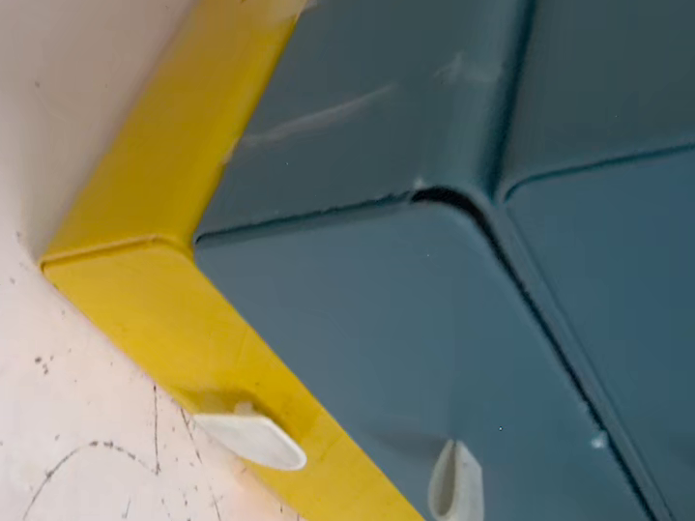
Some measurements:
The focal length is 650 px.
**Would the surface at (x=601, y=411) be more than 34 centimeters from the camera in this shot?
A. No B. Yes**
A

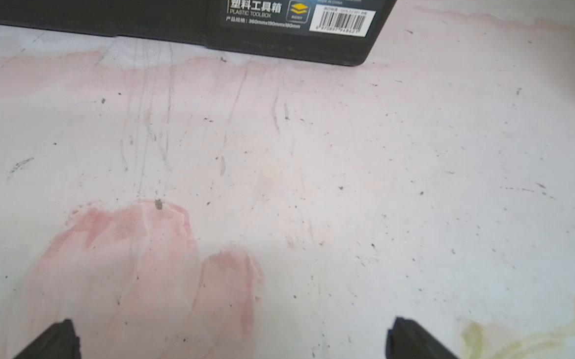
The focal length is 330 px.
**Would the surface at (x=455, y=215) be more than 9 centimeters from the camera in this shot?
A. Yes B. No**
A

